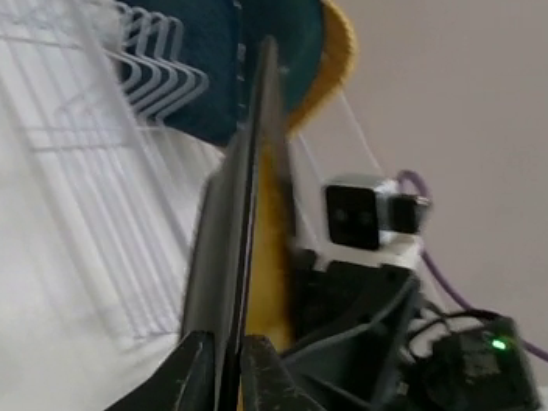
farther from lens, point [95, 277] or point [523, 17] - Point [523, 17].
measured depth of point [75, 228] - 0.519 meters.
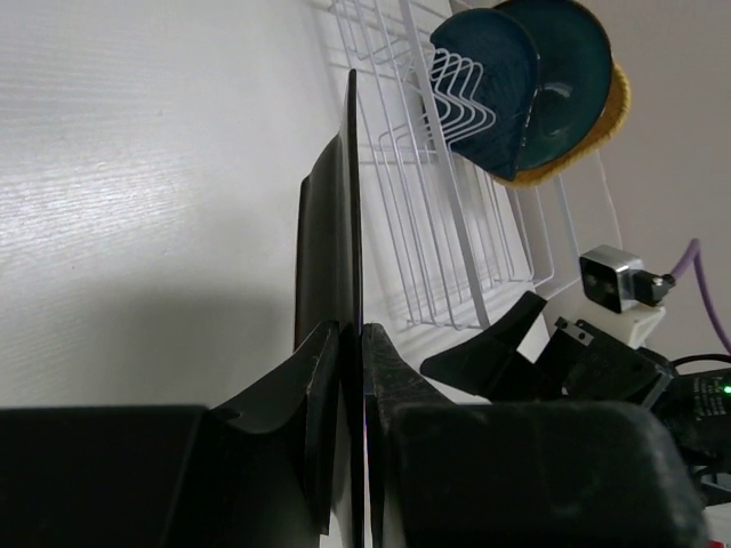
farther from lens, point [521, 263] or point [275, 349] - Point [521, 263].
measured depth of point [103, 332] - 0.274 meters.
